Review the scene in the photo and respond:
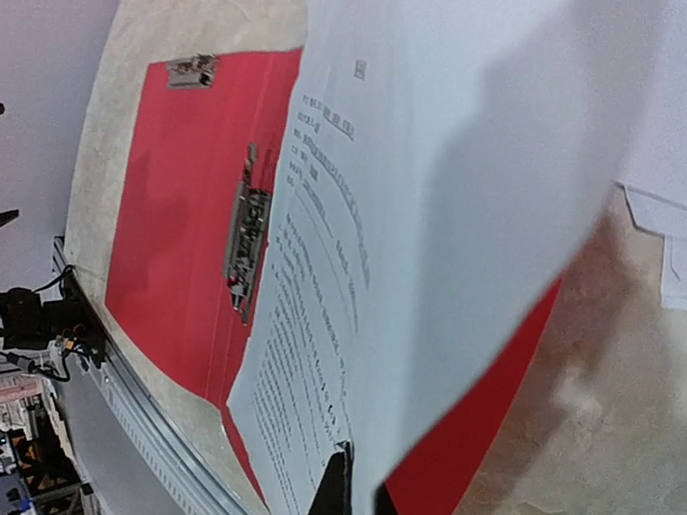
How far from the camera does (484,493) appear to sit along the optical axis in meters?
0.204

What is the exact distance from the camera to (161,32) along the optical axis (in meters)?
0.398

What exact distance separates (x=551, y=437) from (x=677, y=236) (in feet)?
0.403

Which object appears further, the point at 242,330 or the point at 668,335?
the point at 242,330

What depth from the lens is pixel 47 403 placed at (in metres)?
0.870

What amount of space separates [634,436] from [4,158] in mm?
856

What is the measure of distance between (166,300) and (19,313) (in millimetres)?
297

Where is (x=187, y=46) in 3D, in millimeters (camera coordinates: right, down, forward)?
(-164, -223, 362)

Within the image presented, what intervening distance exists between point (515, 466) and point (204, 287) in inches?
10.99

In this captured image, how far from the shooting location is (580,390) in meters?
0.174

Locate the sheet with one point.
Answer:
[439, 216]

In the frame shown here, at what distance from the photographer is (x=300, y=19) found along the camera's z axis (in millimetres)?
272

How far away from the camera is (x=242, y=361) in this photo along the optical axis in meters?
0.305

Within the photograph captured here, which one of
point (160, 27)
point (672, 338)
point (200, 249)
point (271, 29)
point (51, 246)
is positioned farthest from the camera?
point (51, 246)

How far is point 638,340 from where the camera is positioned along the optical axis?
157 mm

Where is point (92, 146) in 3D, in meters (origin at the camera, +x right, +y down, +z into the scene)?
(-0.388, -0.173, 0.522)

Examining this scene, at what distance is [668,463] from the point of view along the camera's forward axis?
0.469 ft

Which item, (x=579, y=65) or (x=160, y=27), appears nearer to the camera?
(x=579, y=65)
